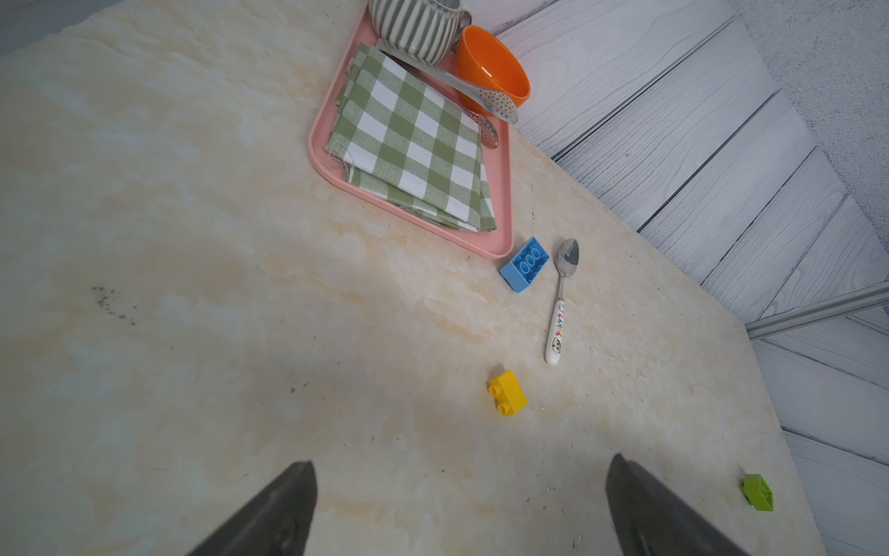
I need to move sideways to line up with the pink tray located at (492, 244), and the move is 43 mm right.
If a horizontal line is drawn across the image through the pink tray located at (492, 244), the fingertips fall below it.
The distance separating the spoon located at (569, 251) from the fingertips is 364 mm.
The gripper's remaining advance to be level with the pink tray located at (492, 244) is 275 mm.
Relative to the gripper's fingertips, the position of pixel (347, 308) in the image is higher.
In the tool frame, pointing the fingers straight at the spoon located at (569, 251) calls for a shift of 151 mm right and 50 mm down.
